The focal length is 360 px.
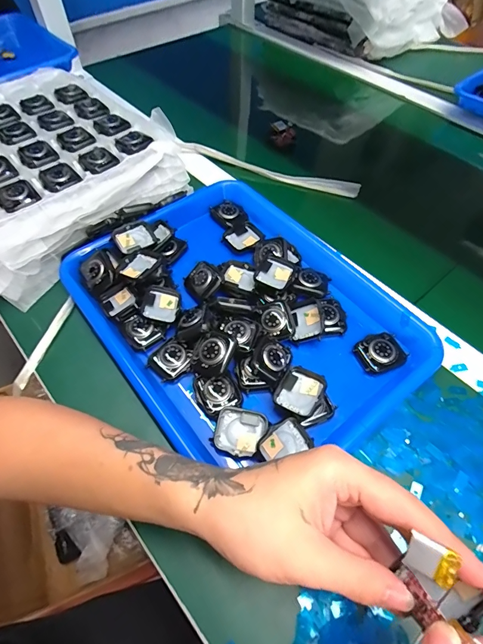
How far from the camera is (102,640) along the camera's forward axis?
373 millimetres

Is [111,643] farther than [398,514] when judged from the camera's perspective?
Yes

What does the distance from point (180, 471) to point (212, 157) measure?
453 millimetres

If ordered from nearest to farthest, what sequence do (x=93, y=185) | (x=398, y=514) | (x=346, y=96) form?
1. (x=398, y=514)
2. (x=93, y=185)
3. (x=346, y=96)

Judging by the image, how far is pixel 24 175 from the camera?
0.405 m

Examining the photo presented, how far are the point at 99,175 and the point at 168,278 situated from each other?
14.7 centimetres

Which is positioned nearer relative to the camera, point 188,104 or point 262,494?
point 262,494

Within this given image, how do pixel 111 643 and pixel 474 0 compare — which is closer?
pixel 111 643

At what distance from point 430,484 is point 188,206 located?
0.384 m

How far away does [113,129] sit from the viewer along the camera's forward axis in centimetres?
45.1

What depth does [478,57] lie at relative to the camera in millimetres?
728

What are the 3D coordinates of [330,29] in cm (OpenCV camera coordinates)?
(17.4, -57.5, 70.2)

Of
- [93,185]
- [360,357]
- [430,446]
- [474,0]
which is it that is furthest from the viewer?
[474,0]

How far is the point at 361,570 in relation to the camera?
18.2 centimetres

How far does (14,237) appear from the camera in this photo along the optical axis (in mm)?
363

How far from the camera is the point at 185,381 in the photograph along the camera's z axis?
342 mm

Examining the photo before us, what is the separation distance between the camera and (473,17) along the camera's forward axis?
1329 mm

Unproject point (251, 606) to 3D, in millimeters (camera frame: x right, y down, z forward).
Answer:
(7, 200, 250)

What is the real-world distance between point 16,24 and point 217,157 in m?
0.480

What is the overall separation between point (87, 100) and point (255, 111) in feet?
1.949

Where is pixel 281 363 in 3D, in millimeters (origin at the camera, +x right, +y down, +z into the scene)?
(36, 38, 327)

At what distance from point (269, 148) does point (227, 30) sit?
0.966 feet

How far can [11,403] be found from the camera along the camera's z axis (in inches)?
11.16
